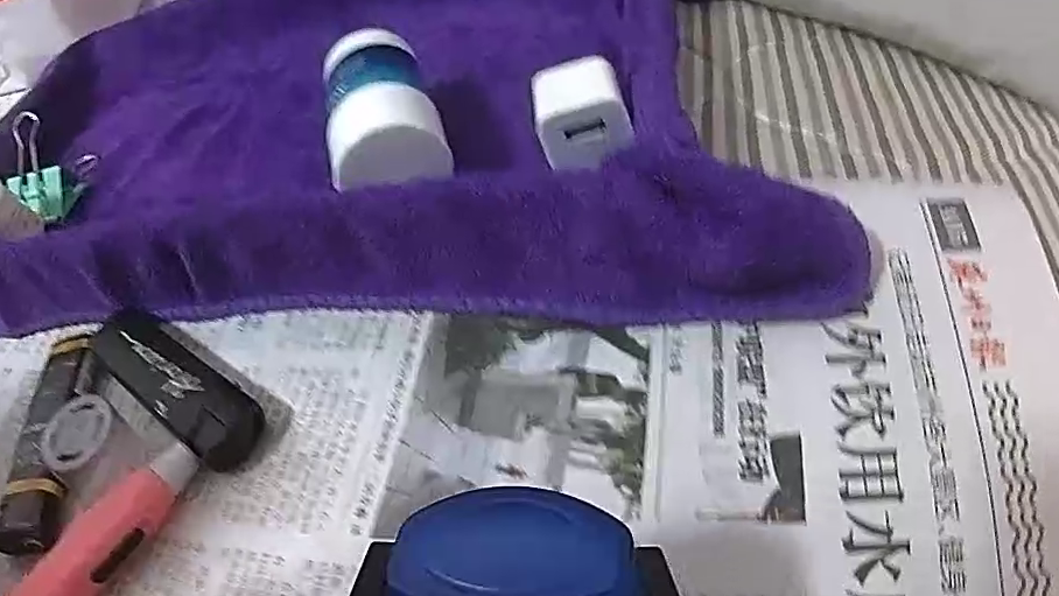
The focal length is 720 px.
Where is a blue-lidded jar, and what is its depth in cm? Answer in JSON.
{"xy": [517, 587], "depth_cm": 10.0}
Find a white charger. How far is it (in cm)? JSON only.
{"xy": [582, 118], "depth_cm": 19.8}
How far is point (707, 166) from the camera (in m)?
0.15
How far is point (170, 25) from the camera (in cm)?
33.0
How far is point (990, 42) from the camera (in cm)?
21.3
